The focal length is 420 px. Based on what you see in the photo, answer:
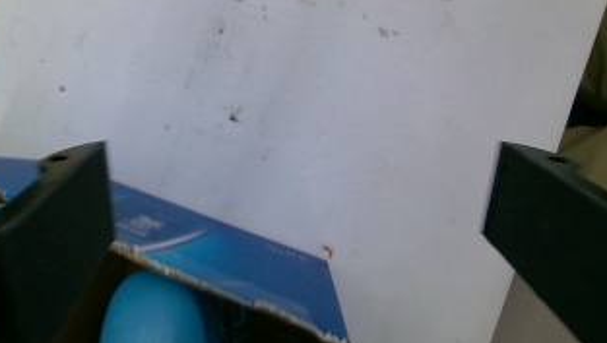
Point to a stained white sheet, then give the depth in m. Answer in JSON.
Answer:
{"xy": [287, 72], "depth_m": 0.352}

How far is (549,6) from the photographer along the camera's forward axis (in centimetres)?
35.9

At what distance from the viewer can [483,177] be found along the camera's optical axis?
0.358 metres

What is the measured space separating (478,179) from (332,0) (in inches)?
7.49

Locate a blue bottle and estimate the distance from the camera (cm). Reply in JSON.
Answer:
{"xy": [156, 326], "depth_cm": 17.9}

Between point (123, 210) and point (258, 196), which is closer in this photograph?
point (123, 210)

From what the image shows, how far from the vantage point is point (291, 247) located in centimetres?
35.3

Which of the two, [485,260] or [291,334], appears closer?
[291,334]

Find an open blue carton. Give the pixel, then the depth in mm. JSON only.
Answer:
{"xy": [239, 262], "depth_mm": 244}

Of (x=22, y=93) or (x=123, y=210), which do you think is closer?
(x=123, y=210)

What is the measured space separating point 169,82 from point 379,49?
7.06 inches

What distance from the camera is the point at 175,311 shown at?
0.612ft

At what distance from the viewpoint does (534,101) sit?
359mm

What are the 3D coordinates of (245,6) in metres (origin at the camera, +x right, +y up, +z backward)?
(-0.050, 0.141, -0.351)

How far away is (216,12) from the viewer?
0.350 metres

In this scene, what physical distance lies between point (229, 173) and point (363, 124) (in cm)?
11.9

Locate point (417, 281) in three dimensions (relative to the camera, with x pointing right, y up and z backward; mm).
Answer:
(91, -89, -356)

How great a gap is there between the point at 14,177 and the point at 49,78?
0.170m

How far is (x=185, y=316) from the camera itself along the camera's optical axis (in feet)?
0.615

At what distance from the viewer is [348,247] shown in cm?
35.5
